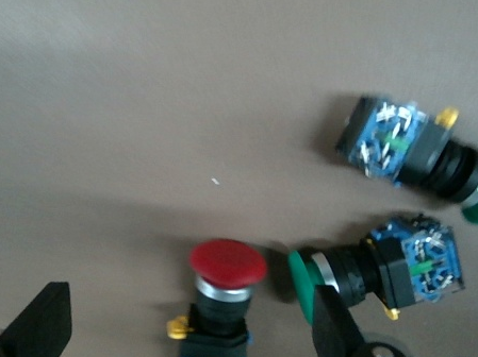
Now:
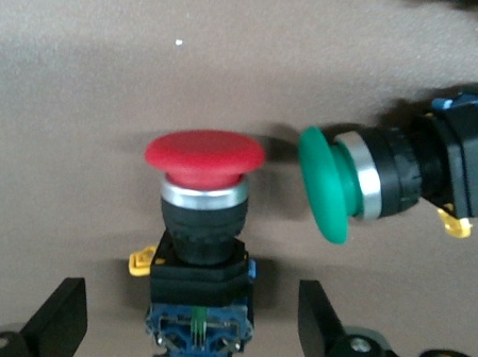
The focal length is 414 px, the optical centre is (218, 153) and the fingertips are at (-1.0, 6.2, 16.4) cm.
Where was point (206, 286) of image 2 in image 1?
[219, 349]
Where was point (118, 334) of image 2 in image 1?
out of view
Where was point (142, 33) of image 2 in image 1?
[189, 172]
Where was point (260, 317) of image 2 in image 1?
out of view
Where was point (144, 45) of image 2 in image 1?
[190, 179]
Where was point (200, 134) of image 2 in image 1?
[224, 247]
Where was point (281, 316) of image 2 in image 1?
out of view
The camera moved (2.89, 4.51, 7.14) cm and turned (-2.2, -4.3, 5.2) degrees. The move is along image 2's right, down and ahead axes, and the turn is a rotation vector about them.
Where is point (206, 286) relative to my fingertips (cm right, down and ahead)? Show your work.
Match in image 1: (219, 349)
Lens distortion: small
With the camera's turn undone = (219, 349) rotated by (2.2, 4.3, -5.2) degrees = (267, 328)
Disparity in x = 267 - 206 = 61 px
Pixels from centre = 267 - 218 = 49 px
Depth = (focal length * move right - pixels from centre * move ahead) / disparity = (414 * 2.89 - 49 * 7.14) / 61 = (1196.46 - 349.86) / 61 = 846.6 / 61 = 13.9 cm
Right of the camera = (x - centre x) * depth / focal length = (206 - 218) * 13.9 / 414 = -0.4 cm
Down from the camera = (y - centre y) * depth / focal length = (286 - 153) * 13.9 / 414 = 4.5 cm
From the fingertips = (right, down, depth) - fingertips = (-0.4, 4.5, 13.9) - (-1.0, 6.2, 16.4) = (0.6, -1.7, -2.5) cm
Between the fingers? no
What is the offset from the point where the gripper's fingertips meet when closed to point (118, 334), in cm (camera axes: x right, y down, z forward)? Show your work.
Match in image 1: out of view, so can't triangulate
Depth ≈ 17.4 cm
Right of the camera = (x - centre x) * depth / focal length = (118 - 218) * 17.4 / 414 = -4.2 cm
Down from the camera = (y - centre y) * depth / focal length = (334 - 153) * 17.4 / 414 = 7.6 cm
From the fingertips = (right, down, depth) - fingertips = (-4.2, 7.6, 17.4) - (-1.0, 6.2, 16.4) = (-3.2, 1.4, 1.0) cm
Between the fingers? maybe
